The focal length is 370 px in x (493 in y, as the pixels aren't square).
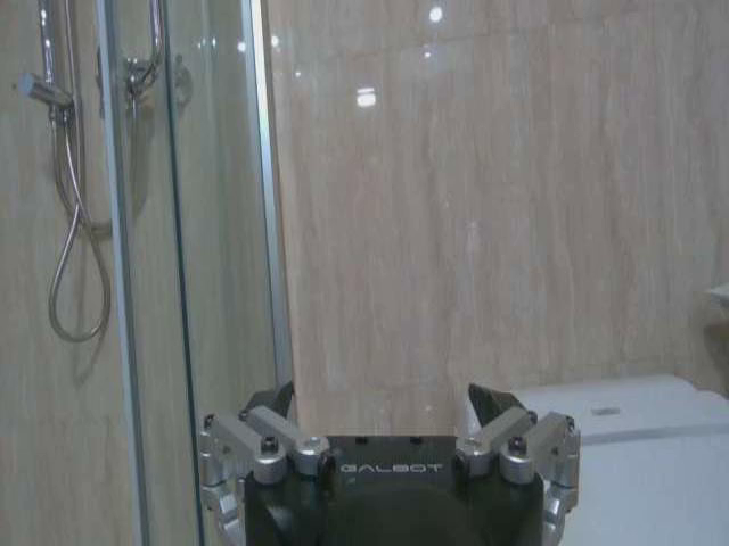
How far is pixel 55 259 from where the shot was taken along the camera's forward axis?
0.933 meters

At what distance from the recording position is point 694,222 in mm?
810

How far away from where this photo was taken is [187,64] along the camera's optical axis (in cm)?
56.3

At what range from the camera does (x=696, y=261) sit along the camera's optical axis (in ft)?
2.638

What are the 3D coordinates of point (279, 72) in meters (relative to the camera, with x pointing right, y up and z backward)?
(-0.216, 0.378, -0.904)

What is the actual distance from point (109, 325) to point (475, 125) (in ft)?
3.165

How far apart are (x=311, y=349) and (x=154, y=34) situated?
54.7cm

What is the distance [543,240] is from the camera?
83.8 centimetres

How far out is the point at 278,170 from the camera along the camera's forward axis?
893 millimetres

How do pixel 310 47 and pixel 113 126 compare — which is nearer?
pixel 113 126

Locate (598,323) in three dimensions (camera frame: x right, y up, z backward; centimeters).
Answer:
(51.7, -7.8, -81.7)

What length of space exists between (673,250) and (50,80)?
1467mm

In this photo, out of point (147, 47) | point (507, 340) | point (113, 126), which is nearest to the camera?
point (113, 126)

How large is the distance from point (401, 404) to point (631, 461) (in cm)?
45.8

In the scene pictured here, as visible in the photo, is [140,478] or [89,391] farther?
[89,391]

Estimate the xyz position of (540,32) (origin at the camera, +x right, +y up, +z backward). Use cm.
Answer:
(41.1, 43.6, -86.8)

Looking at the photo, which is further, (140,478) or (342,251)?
(342,251)

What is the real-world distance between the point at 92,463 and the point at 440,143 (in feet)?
3.363

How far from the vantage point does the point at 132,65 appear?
0.467 meters

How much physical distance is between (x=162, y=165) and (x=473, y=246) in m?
0.636

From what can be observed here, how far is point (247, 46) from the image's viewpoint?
0.860 metres

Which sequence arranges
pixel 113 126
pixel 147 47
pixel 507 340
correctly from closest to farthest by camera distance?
pixel 113 126 < pixel 147 47 < pixel 507 340

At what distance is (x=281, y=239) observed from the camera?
886 millimetres
